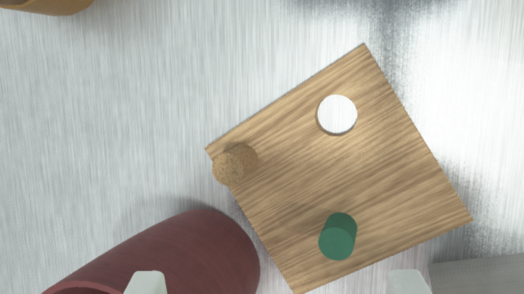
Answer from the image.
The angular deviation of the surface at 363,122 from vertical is 90°.
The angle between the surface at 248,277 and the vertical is 5°.
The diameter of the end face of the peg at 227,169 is 21 mm.
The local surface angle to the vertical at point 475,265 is 0°.
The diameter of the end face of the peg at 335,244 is 21 mm.
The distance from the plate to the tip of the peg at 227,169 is 29 mm.
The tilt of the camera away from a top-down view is 21°.
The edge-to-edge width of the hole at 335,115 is 26 mm.
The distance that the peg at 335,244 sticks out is 26 mm.
